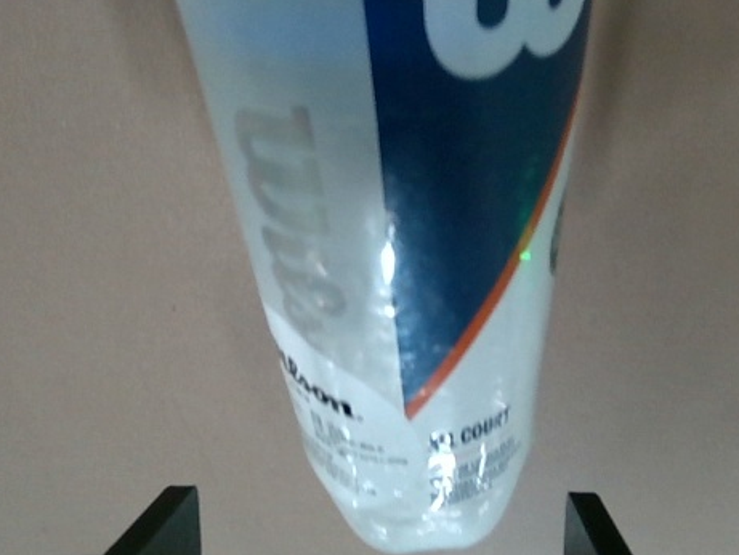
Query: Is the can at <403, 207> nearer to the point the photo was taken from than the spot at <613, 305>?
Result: Yes.
